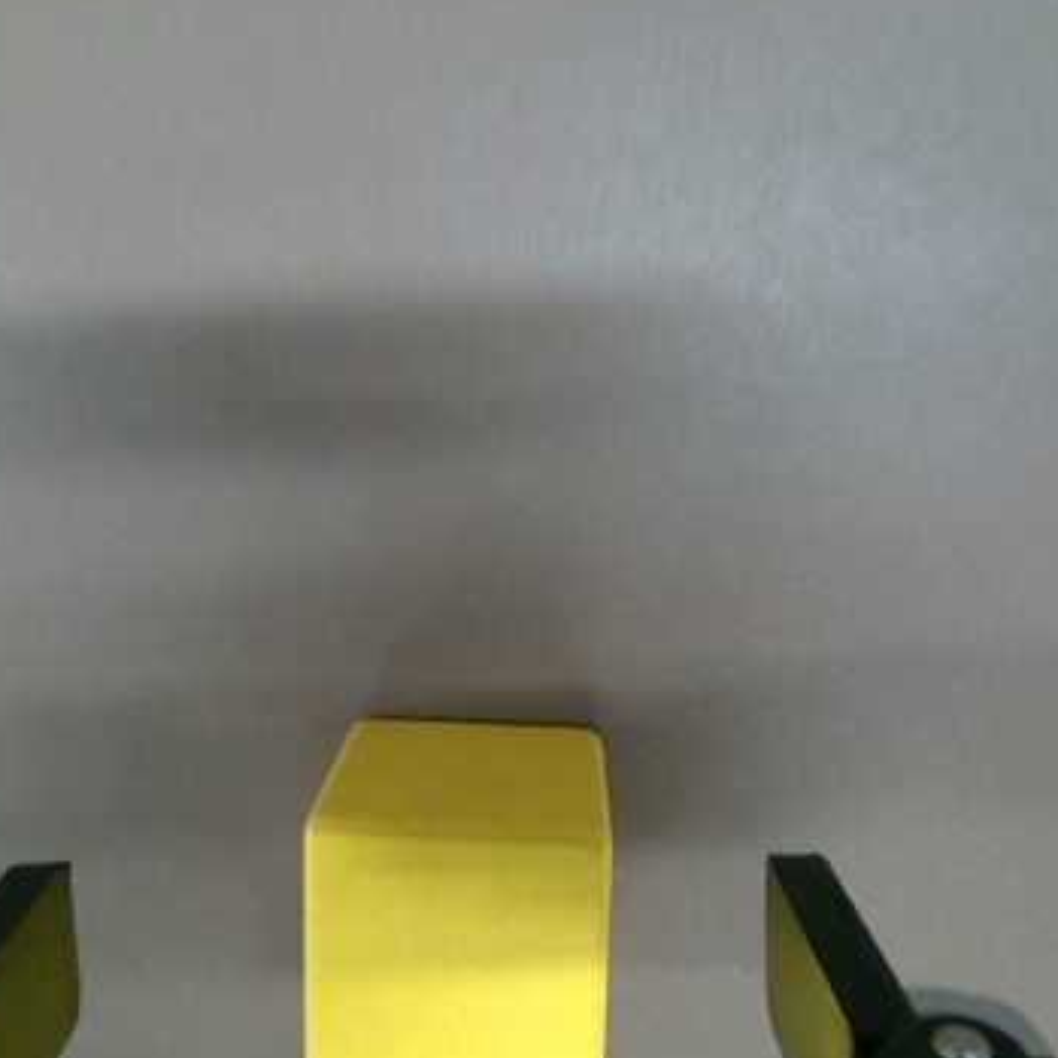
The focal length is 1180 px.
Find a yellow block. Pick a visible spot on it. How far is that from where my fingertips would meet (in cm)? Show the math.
Where the fingertips would meet: at (421, 880), depth ≈ 16.4 cm
Yellow block: at (462, 835), depth ≈ 18.9 cm
Forward = object depth - fingertip depth = 18.9 - 16.4 = 2.5 cm
Right of the fingertips ≈ 0.5 cm
Down from the fingertips ≈ 0.2 cm
Straight-line distance = √(forward² + right² + down²) = √(2.5² + 0.5² + 0.2²) = 2.6 cm
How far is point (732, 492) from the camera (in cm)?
22.3
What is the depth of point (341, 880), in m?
0.19
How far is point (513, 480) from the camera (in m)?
0.23
